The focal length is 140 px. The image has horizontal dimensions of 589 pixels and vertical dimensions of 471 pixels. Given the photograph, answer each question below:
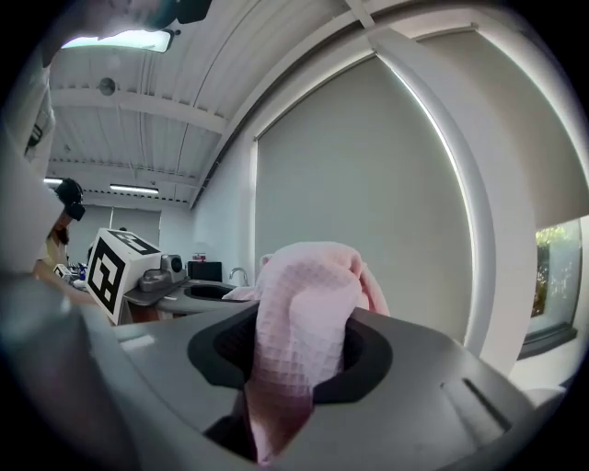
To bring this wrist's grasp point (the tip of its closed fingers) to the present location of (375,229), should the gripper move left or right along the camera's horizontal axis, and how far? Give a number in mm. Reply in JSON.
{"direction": "right", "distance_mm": 413}

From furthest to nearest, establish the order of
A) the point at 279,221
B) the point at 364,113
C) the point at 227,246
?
the point at 227,246 > the point at 279,221 > the point at 364,113

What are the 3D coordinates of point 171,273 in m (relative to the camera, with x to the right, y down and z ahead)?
(-0.141, 0.048, 0.128)

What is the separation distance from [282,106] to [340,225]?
1340 millimetres

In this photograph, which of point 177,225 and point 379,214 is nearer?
point 379,214

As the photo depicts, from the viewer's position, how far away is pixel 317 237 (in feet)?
2.797

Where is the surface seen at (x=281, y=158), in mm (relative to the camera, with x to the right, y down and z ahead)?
(-108, -665, 1160)

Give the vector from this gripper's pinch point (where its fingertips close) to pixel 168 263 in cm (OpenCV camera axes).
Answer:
(-13.9, -1.7, 2.3)

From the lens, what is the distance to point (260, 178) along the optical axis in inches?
53.91

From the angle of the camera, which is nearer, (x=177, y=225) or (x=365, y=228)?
(x=365, y=228)

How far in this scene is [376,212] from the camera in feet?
2.048

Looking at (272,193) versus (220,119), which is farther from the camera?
(220,119)

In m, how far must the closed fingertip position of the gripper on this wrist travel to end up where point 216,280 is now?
1.761

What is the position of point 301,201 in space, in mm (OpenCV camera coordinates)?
(58, -225, 965)

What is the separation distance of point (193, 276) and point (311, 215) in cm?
144.2

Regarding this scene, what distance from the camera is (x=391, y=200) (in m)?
0.576

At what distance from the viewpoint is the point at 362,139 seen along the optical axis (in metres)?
0.671

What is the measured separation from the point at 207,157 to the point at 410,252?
9.964ft

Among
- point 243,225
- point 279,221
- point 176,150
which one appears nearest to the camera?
point 279,221

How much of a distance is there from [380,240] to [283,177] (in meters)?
0.873

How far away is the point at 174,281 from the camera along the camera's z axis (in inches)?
5.10

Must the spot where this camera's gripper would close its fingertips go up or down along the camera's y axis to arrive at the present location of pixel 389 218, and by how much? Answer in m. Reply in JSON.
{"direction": "up", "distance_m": 0.121}

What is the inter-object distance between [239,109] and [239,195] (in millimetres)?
998

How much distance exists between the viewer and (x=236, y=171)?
147.8 centimetres

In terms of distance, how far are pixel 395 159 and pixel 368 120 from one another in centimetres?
32.4

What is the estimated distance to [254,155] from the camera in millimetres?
1484

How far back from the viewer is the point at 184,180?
2.569 metres
